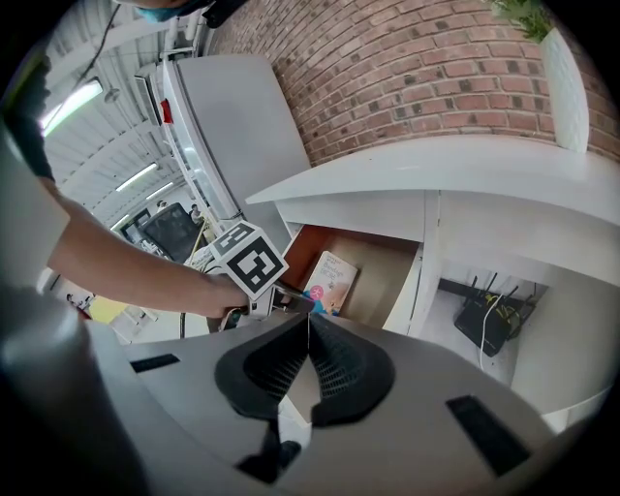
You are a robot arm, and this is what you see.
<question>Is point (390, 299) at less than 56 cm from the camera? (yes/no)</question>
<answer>Yes.</answer>
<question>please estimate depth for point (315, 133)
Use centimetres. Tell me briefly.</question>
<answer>The range from the camera to point (315, 133) is 65.6 cm.</answer>
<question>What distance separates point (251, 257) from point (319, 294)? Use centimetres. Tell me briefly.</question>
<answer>The real-world distance between point (251, 257) and point (319, 294) is approximately 17.6 cm.</answer>
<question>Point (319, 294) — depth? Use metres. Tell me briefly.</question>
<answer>Seen from the camera, point (319, 294) lies at a depth of 0.288 m.</answer>
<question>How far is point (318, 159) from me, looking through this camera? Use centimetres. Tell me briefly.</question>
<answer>Relative to the camera, point (318, 159) sits at a depth of 75.6 cm.</answer>
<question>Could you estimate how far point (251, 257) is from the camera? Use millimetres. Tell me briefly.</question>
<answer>Point (251, 257) appears at a camera distance of 164 mm.</answer>
